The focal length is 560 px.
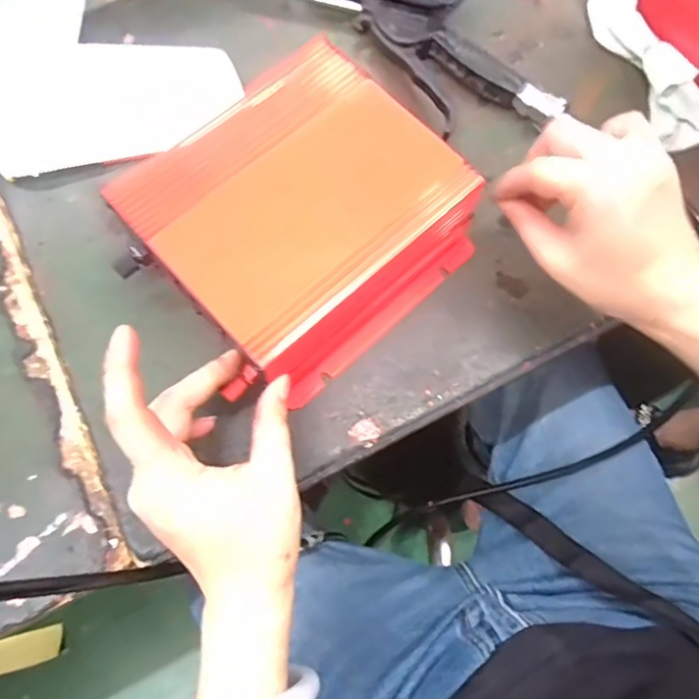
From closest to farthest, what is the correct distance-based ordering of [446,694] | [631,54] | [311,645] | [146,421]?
1. [146,421]
2. [446,694]
3. [631,54]
4. [311,645]

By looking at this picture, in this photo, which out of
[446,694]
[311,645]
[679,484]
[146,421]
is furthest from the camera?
[679,484]

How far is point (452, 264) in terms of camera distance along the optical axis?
379 millimetres

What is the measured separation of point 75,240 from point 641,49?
0.416m

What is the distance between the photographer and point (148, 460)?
26.1 cm

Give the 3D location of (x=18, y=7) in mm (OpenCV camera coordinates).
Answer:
(-235, -242, 400)

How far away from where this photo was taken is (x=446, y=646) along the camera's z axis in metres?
0.422

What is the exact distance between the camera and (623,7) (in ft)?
1.372

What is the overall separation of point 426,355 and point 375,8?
263 mm

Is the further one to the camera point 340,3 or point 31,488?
point 340,3

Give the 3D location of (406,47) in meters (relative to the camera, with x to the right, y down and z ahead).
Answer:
(0.042, -0.219, 0.410)

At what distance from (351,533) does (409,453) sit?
17.9 centimetres

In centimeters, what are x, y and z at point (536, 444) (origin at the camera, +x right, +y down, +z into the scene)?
(18.5, 9.4, 55.8)

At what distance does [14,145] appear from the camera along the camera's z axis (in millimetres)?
388

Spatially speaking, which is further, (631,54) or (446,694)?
(631,54)

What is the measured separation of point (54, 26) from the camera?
39.8 centimetres

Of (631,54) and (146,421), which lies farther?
(631,54)

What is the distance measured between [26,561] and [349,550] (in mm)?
274

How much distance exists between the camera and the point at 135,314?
0.363 meters

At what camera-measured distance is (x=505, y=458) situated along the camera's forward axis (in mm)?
575

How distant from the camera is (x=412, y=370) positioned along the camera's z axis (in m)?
0.360

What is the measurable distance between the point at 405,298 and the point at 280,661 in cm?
22.0

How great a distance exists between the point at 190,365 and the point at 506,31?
35.6cm
